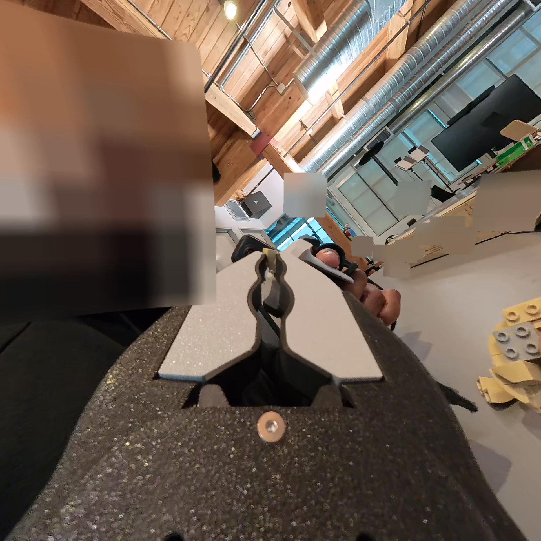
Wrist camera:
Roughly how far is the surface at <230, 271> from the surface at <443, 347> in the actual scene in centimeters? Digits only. 22.4
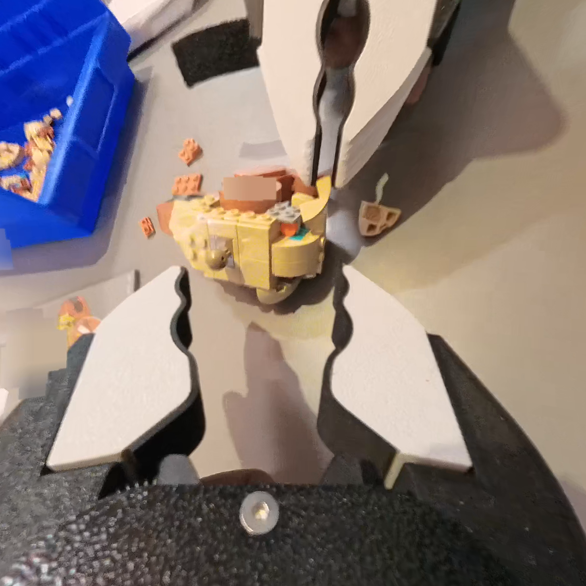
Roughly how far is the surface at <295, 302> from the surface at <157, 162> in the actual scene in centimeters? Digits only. 18.3
